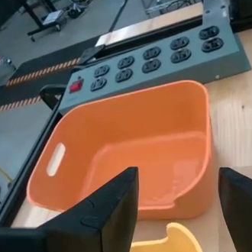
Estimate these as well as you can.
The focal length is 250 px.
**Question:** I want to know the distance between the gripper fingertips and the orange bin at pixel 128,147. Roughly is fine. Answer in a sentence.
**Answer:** The gap from the gripper tips to the orange bin at pixel 128,147 is around 26 cm.

